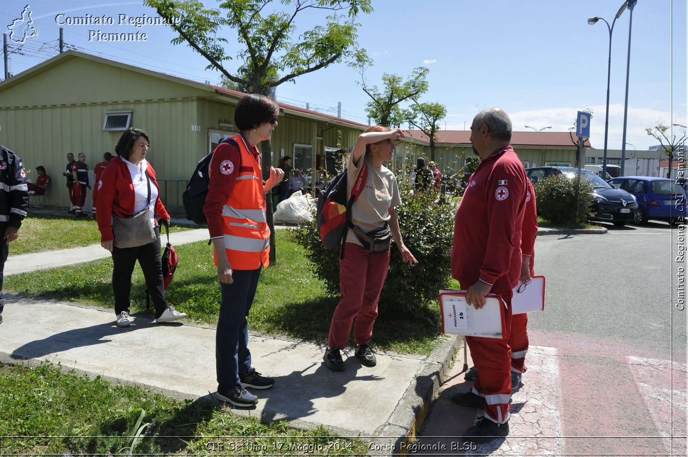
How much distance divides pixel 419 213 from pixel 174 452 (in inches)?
126

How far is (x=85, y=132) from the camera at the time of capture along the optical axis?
15.8 meters

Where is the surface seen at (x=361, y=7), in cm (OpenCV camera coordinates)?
(31, -387, 875)

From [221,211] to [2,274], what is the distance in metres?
3.14

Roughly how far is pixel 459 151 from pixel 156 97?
28740 mm

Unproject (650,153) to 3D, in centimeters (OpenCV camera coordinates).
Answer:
(3771, -921, 6150)

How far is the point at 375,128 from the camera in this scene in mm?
3912

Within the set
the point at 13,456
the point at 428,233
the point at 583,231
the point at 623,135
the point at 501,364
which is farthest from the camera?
the point at 623,135

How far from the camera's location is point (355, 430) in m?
3.13

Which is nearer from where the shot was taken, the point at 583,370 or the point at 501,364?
the point at 501,364

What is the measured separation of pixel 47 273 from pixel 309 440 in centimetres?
587

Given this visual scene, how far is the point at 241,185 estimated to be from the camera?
10.8 feet

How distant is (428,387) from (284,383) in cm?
109

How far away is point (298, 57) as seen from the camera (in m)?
8.92

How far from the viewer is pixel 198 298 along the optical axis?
5934 mm

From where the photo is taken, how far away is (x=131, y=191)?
16.2 feet

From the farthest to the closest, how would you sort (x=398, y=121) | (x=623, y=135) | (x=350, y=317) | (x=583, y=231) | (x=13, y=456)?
1. (x=398, y=121)
2. (x=623, y=135)
3. (x=583, y=231)
4. (x=350, y=317)
5. (x=13, y=456)

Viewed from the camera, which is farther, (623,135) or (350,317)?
(623,135)

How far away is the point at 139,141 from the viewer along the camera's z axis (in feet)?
16.3

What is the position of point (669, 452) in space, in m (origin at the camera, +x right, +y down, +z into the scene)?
(2.07, 1.42, 3.17)

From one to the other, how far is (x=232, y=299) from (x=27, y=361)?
6.42 feet

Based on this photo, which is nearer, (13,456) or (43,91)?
(13,456)

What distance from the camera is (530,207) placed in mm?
3686
